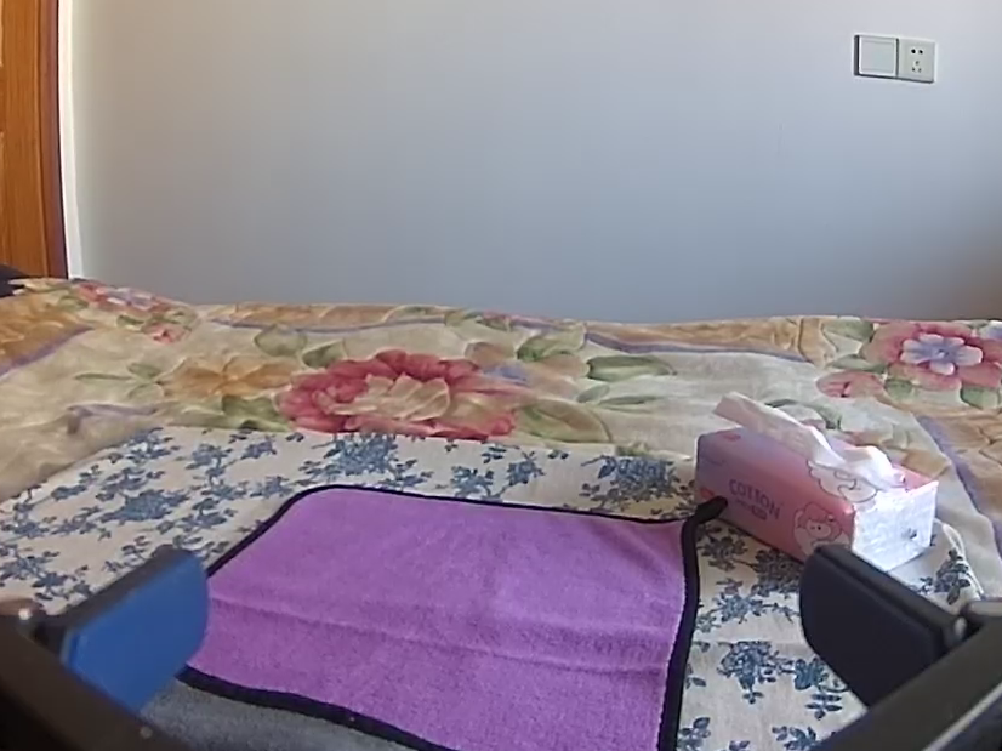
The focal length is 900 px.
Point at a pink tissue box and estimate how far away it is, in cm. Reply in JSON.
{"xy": [796, 502], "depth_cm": 55.4}
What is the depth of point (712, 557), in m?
0.574
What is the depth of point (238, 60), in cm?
195.0
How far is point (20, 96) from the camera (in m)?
1.874
